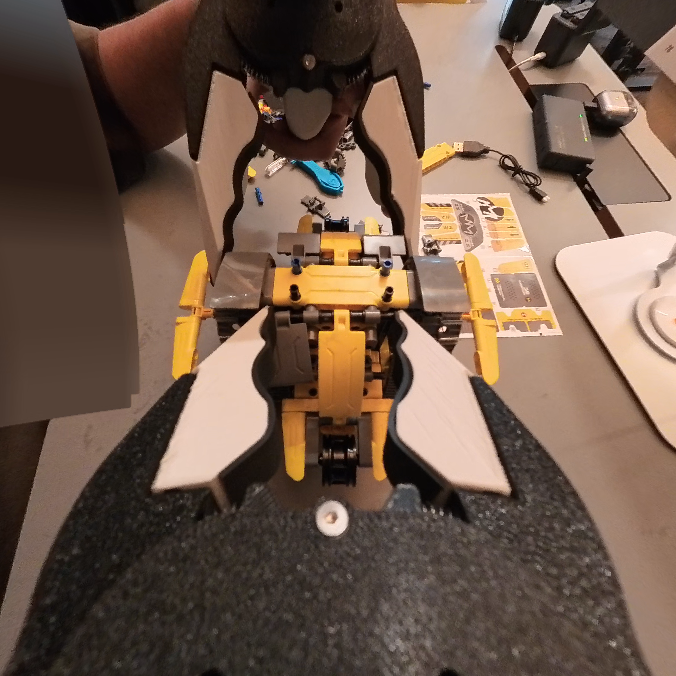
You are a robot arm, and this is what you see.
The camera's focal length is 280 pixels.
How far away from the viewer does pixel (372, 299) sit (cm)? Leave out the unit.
15.0
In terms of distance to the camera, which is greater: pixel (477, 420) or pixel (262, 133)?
pixel (262, 133)
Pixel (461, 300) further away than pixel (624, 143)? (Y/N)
N.
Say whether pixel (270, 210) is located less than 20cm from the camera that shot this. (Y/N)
N.
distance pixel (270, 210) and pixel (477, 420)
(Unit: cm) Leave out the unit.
33.1
